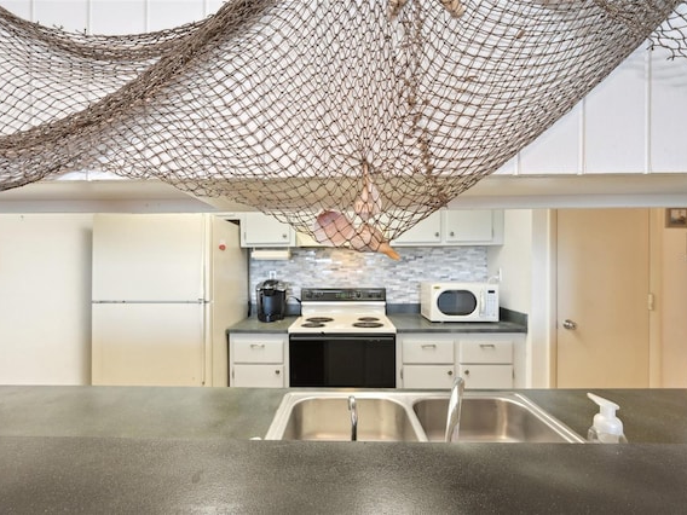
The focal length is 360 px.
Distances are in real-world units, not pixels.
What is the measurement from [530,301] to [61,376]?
10.8 feet

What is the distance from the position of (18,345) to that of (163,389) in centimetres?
168

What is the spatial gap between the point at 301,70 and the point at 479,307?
2541mm

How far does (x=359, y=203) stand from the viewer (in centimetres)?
58

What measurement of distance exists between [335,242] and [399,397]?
103 cm

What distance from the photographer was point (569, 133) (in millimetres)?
660

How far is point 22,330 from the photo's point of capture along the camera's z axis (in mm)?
2264

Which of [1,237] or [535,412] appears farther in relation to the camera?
[1,237]

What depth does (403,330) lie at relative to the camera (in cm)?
266

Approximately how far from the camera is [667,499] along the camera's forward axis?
0.38 m

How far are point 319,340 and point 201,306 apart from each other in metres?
0.86

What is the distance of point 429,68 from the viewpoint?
1.99 ft

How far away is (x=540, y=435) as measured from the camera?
1187 mm

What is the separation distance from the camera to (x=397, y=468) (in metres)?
0.42

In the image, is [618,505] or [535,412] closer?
[618,505]

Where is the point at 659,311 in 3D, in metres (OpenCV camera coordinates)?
(2.19, 0.37, 2.52)

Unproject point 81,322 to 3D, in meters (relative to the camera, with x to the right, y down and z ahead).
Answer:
(-1.84, 0.45, 2.45)

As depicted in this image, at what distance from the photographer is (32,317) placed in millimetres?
2294

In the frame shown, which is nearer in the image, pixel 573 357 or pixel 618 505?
pixel 618 505

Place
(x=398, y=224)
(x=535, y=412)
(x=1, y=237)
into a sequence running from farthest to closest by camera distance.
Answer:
(x=1, y=237) > (x=535, y=412) > (x=398, y=224)

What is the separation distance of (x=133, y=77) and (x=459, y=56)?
58cm

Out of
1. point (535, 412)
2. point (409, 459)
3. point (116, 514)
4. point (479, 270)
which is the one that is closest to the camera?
point (116, 514)

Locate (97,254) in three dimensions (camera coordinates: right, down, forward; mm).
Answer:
(-1614, -20, 2289)
